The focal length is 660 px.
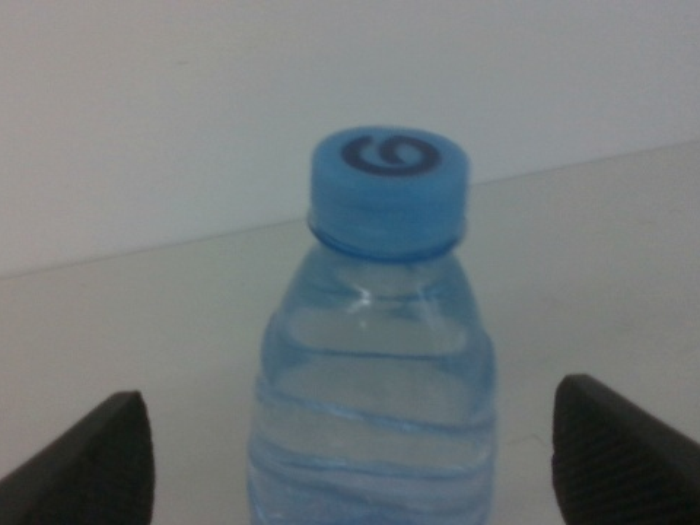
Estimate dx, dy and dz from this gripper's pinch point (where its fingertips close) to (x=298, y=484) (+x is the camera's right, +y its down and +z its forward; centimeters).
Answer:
(-2.3, 6.2, 15.6)

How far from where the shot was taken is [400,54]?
1.374ft

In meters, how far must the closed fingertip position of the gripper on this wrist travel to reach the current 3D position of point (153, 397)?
0.219

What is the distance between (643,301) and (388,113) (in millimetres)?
198

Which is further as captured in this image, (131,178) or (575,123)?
(575,123)

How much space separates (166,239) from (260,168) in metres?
0.074

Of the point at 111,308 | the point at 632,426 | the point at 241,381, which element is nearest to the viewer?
the point at 632,426

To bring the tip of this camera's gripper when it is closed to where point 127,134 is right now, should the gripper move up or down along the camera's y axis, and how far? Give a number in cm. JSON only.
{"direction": "up", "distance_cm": 10.3}

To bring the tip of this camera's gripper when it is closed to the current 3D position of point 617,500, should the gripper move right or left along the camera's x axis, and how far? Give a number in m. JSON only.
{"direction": "right", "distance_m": 0.037}

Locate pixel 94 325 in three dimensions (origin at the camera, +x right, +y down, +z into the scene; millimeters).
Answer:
(-140, 35, 359)

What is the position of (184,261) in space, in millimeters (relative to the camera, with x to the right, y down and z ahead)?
(-106, 0, 421)

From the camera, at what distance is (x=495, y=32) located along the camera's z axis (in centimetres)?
44.1

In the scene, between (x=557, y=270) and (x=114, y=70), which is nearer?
(x=114, y=70)

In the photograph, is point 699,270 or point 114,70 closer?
point 114,70

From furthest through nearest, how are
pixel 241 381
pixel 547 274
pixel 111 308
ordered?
pixel 547 274, pixel 111 308, pixel 241 381

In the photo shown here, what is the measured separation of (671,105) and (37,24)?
0.476m

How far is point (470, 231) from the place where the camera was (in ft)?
1.577

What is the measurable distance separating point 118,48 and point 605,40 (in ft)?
1.123

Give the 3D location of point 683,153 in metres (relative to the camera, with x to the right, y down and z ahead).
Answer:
(0.298, -0.097, 0.602)

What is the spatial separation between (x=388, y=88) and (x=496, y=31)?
0.084 meters

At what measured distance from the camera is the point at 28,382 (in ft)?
1.038

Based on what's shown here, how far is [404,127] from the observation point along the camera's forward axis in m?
0.447

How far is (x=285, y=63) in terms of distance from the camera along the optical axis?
388mm

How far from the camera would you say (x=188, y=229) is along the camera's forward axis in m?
0.418

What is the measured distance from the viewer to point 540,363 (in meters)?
0.353

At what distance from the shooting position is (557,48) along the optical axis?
18.57 inches

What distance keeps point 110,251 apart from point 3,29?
0.446ft
